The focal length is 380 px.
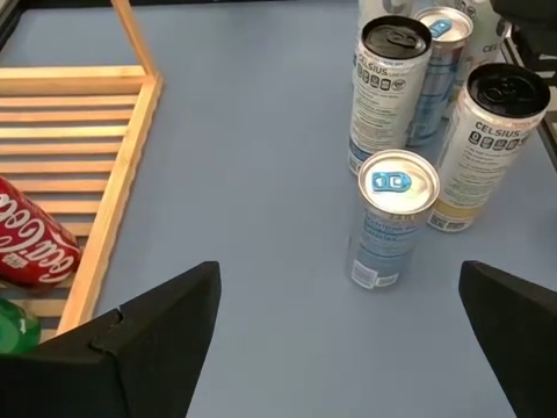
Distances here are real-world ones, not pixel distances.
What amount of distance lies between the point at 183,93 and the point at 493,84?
370 millimetres

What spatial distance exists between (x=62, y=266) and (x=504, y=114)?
36.9cm

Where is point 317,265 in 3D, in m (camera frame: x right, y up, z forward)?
(0.037, -0.053, 0.351)

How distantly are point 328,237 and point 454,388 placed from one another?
0.544 feet

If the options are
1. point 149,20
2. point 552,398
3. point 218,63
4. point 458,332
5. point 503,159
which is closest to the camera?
point 552,398

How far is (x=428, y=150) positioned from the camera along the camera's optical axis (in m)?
0.41

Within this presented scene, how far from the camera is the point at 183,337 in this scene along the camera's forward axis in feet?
0.27

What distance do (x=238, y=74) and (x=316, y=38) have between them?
12.7 cm

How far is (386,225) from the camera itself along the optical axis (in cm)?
23.8

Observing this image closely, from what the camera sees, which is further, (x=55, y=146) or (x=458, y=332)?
(x=55, y=146)

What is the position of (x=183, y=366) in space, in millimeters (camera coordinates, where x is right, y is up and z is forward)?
(-21, -35, 84)

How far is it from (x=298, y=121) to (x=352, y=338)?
25.9 centimetres

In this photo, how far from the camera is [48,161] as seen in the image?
44.6 centimetres

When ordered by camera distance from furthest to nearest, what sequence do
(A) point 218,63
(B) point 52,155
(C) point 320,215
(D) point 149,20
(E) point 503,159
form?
1. (D) point 149,20
2. (A) point 218,63
3. (B) point 52,155
4. (C) point 320,215
5. (E) point 503,159

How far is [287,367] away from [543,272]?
0.25m

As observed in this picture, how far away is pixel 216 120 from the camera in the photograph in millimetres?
464

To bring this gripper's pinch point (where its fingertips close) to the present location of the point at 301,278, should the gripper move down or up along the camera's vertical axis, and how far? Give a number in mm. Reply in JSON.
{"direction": "down", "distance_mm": 44}

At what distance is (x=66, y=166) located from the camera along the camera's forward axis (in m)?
0.43

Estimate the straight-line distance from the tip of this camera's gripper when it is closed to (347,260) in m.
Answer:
0.23

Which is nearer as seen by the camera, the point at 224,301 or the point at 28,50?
the point at 224,301

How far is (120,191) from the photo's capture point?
1.297 ft

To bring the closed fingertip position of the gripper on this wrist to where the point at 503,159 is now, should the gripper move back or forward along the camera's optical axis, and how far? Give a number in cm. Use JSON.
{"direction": "forward", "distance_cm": 15.3}

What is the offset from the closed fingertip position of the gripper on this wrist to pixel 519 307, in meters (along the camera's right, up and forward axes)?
(0.034, -0.001, -0.032)

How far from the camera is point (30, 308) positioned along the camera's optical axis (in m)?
0.34

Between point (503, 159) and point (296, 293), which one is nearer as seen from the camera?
point (503, 159)

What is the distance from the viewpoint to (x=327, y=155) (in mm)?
420

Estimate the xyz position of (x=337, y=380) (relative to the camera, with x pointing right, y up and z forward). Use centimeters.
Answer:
(4.7, -13.7, 29.5)
